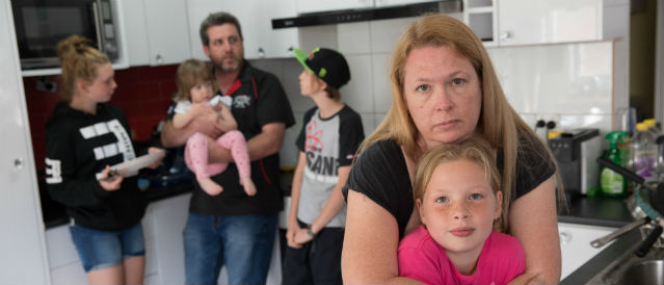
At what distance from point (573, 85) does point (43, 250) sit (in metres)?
2.43

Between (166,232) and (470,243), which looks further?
(166,232)

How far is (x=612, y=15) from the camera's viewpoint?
8.91ft

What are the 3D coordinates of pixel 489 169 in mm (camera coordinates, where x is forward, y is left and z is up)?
(1291, -308, -52)

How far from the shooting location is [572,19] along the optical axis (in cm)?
263

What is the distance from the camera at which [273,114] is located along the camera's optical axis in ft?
9.93

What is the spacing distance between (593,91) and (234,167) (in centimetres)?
164

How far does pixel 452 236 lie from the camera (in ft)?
4.16

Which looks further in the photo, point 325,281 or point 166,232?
point 166,232

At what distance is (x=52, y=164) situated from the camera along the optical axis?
2.69 m

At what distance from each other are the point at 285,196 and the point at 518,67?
1273mm

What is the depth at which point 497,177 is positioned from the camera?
1.31 m

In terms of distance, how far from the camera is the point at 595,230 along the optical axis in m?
2.57

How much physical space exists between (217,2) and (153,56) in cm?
49

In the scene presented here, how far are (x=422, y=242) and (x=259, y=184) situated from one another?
6.17ft

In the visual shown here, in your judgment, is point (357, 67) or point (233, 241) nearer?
point (233, 241)

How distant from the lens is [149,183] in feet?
10.9

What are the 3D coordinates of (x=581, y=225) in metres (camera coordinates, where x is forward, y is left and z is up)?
(2.62, -0.99, -0.33)

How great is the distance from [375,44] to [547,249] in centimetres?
228

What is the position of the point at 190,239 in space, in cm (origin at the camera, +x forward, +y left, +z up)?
(307, 66, -45)

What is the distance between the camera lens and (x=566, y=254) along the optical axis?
8.66 ft

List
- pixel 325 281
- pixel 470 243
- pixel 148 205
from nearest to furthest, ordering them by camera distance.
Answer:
pixel 470 243 < pixel 325 281 < pixel 148 205

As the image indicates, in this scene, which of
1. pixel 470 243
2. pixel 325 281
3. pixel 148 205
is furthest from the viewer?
pixel 148 205
